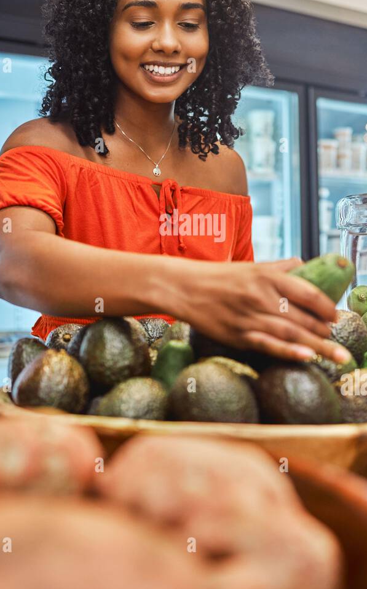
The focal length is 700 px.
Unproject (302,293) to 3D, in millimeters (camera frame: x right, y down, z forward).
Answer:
(92, -1, 539)

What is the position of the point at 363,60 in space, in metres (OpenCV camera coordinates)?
(0.83, -1.07, 3.16)

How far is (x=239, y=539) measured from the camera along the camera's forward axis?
288mm

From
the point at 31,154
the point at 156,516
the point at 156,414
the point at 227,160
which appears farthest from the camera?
the point at 227,160

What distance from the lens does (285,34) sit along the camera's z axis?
9.51ft

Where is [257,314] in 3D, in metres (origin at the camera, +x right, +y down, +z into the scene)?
(0.06, 0.02, 0.55)

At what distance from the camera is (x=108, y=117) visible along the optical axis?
4.85ft

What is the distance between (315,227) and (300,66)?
27.7 inches

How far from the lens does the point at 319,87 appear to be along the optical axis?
306 centimetres

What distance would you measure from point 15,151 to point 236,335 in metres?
0.76

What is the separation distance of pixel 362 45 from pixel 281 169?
2.23 feet

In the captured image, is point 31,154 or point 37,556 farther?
point 31,154

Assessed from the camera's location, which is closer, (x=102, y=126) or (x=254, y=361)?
(x=254, y=361)

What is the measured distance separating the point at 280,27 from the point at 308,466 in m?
2.79

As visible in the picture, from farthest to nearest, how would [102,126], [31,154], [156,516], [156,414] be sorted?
[102,126] > [31,154] > [156,414] > [156,516]

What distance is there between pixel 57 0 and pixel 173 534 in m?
1.54

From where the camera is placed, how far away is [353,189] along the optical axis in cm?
363

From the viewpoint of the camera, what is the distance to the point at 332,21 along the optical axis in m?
3.04

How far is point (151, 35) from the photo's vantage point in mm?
1385

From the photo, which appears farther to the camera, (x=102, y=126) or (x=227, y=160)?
(x=227, y=160)

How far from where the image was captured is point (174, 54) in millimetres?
1396

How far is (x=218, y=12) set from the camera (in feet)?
5.12

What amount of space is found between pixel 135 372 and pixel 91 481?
0.26 m
